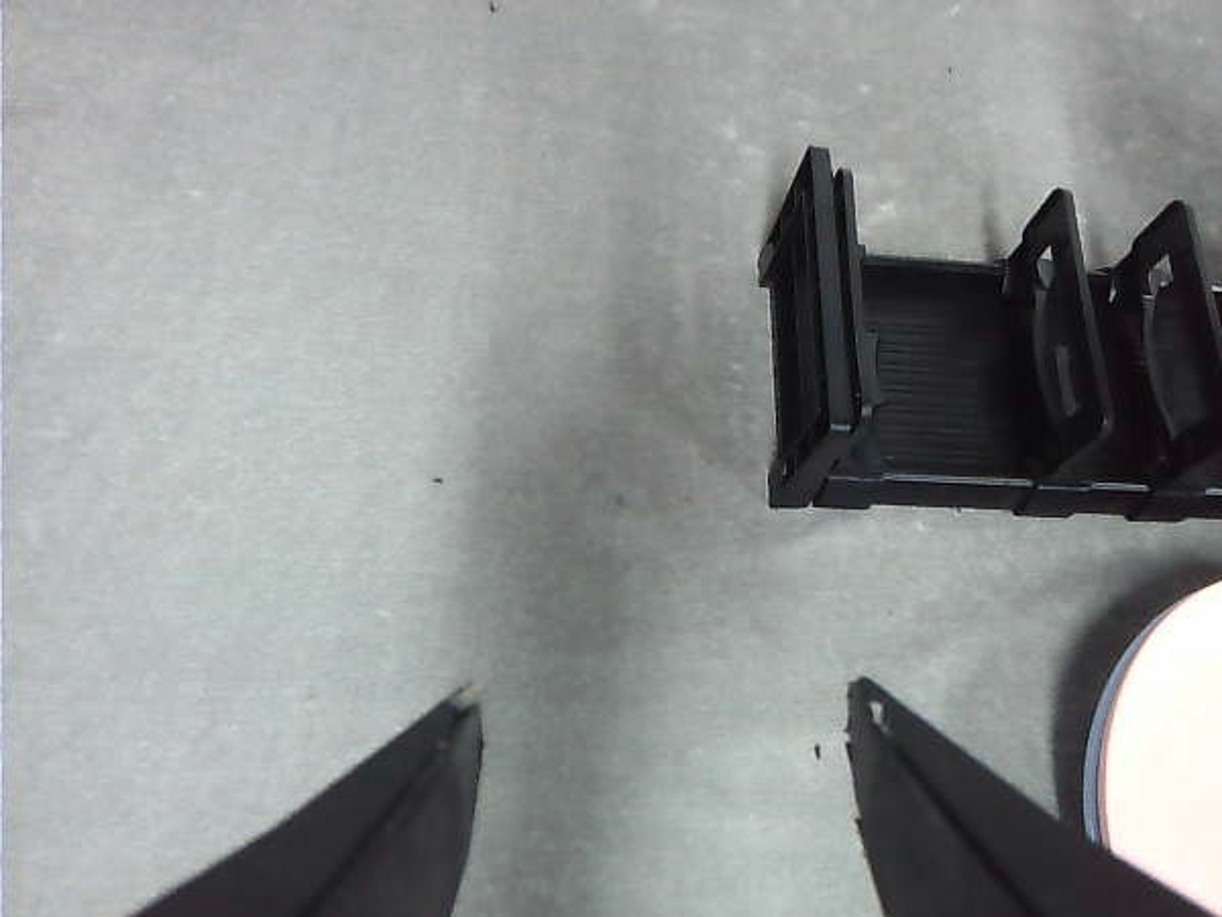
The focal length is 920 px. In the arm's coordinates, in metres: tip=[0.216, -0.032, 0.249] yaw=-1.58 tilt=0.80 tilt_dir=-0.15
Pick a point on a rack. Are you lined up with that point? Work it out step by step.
Rack: at (958, 388)
Going straight down, the gripper lands at: (582, 845)
Error right in the picture ≈ 0.161 m
Error up in the picture ≈ 0.191 m
Picture right, in the arm's axes = (cos(yaw), sin(yaw)) = (cos(-1.58), sin(-1.58)) = (-0.009, -1.000)
Picture up, in the arm's axes = (-sin(yaw), cos(yaw)) = (1.000, -0.009)
Move = error right × picture right + error up × picture up = 0.161 × (-0.009, -1.000) + 0.191 × (1.000, -0.009) = (0.190, -0.163) m
Target = tip + move = (0.216, -0.032) + (0.190, -0.163) = (0.406, -0.195) m
Length of the move = √(0.190² + (-0.163)²) = 0.250 m
Lined up (within 0.02 m)? 0.250 ≥ 0.02, so no
